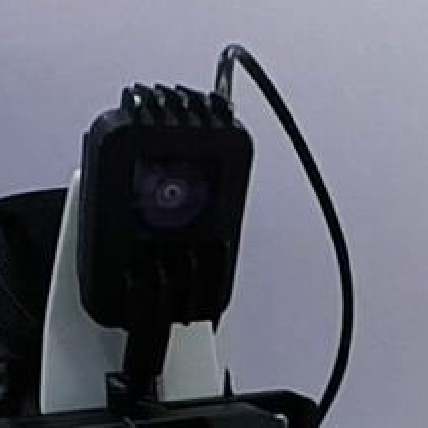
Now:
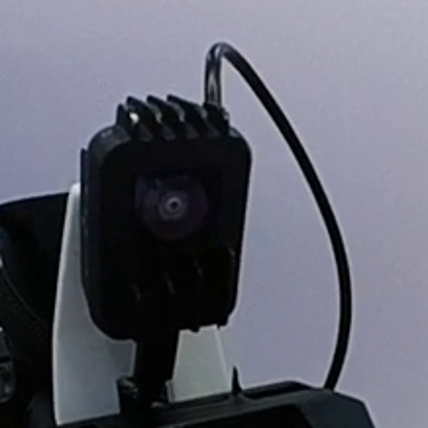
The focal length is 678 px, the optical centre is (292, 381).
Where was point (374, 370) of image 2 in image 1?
[371, 379]
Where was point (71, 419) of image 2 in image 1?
moved
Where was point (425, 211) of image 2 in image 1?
[423, 225]
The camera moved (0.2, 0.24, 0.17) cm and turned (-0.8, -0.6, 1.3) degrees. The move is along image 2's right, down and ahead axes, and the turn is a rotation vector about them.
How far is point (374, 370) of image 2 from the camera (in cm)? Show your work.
Same point in image 1: (371, 379)
Lens distortion: small
Without the rotation = (371, 379) rotated by (0.8, 0.6, -1.3) degrees = (378, 368)
Disparity in x = 378 − 374 = 4 px, too small to triangulate
Estimated depth ≈ 71.8 cm
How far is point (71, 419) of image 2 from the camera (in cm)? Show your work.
Same point in image 1: it moved, so can't triangulate
Estimated depth ≈ 18.3 cm
